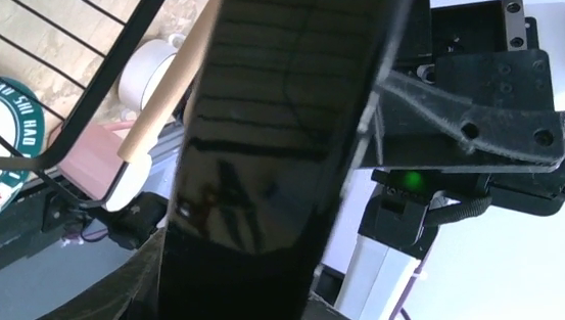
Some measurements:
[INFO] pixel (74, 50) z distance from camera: 46.8 centimeters.
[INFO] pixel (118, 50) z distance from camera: 29.6 centimeters.
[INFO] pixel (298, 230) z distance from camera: 6.3 centimeters.
